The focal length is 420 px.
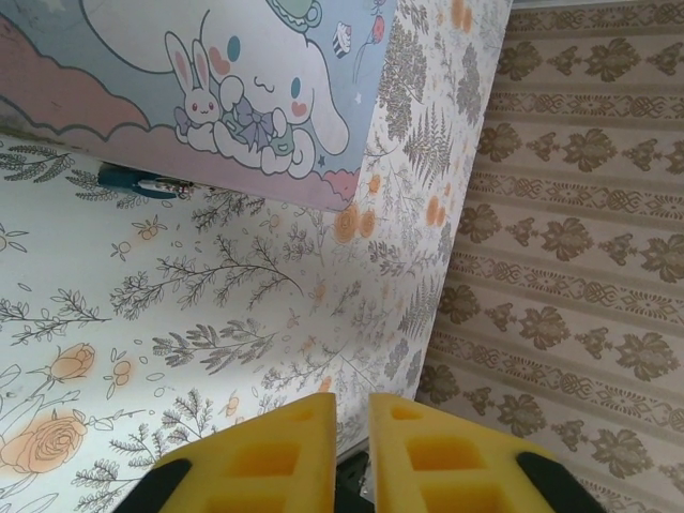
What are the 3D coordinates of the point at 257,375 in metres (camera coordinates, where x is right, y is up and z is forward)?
(-0.063, -0.089, 0.313)

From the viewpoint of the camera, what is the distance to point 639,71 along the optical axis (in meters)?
0.610

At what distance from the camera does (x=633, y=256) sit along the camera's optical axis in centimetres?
59.1

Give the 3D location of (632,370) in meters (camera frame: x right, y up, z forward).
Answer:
(0.410, -0.161, 0.579)

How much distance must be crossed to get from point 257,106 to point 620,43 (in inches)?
27.95

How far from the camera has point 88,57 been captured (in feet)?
0.341

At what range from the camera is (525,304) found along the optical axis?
25.79 inches

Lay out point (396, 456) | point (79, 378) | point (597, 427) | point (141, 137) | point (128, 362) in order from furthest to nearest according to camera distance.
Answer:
point (597, 427) → point (128, 362) → point (79, 378) → point (141, 137) → point (396, 456)

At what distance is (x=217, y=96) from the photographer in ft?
0.456

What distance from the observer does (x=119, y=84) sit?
4.39 inches

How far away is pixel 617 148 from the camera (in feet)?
2.015

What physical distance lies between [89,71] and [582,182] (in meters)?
0.686

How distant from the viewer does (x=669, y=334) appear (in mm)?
562

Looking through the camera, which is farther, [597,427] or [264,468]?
[597,427]

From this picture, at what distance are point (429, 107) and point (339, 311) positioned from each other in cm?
25.6

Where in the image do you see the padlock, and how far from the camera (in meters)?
[134,182], 0.173 meters

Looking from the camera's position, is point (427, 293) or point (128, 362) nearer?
point (128, 362)

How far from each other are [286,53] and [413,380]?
58.2 cm
